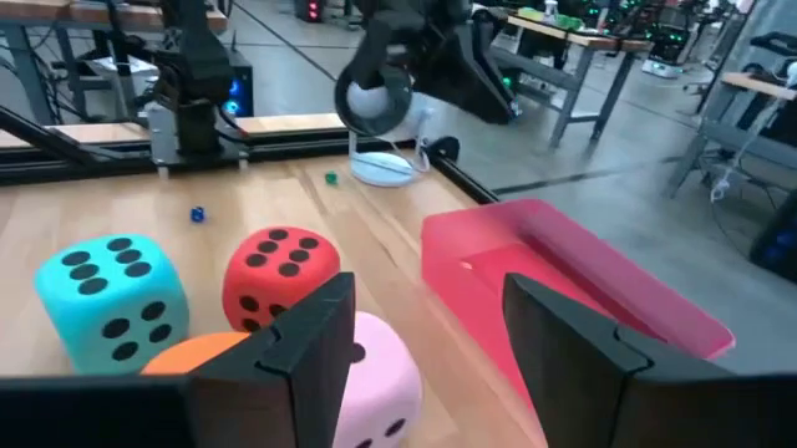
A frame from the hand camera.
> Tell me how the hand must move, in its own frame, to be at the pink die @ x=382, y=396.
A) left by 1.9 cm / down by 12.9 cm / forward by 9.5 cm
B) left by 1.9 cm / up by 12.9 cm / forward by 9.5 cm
A
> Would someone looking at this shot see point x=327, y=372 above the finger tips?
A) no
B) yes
A
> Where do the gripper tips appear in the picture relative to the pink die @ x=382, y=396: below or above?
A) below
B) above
B
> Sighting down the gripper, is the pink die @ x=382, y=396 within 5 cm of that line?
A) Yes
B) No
B
